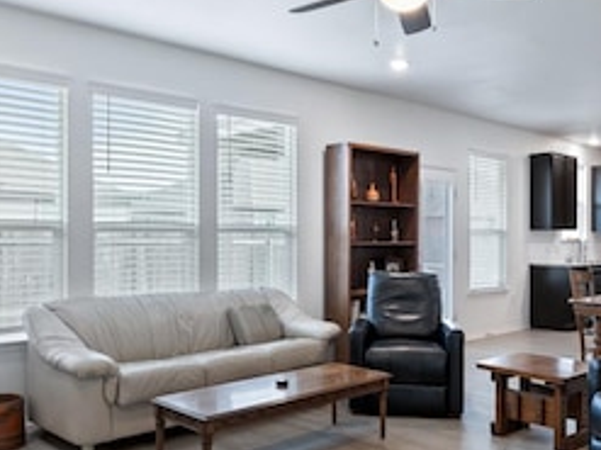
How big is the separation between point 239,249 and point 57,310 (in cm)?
176

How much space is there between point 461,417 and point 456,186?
388 cm

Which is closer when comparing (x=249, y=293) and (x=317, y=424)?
(x=317, y=424)

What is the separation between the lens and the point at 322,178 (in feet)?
21.1

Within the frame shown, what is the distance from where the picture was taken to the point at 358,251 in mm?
6680

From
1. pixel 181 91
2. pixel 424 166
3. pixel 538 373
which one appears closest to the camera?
pixel 538 373

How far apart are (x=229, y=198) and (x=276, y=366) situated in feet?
5.35

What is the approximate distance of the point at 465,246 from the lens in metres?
8.10

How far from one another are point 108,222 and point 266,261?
1572 millimetres

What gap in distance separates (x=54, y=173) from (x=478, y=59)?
3.47 metres

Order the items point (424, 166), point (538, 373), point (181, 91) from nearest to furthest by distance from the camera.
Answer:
point (538, 373) → point (181, 91) → point (424, 166)

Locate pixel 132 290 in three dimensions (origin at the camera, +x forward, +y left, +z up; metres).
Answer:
(5.09, 1.26, -0.51)

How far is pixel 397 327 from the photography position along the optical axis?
516 centimetres

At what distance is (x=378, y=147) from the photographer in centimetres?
654

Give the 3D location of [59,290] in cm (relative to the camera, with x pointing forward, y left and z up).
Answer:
(470, 167, -47)

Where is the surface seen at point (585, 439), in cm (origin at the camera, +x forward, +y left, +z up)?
(411, -177, -134)

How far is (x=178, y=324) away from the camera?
492 centimetres

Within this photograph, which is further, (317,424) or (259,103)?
(259,103)

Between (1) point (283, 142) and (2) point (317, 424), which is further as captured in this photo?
(1) point (283, 142)

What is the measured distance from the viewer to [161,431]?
3.57 m

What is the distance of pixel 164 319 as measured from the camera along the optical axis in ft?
15.9

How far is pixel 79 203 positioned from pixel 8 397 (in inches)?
54.2

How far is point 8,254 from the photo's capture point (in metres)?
4.49
